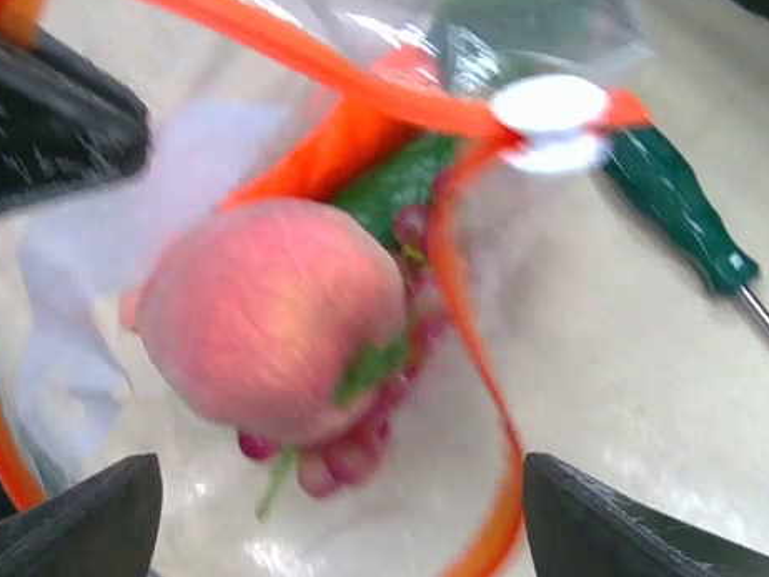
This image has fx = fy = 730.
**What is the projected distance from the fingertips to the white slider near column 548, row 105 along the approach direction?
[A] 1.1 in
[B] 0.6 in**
B

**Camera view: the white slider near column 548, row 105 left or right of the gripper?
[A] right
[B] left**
A

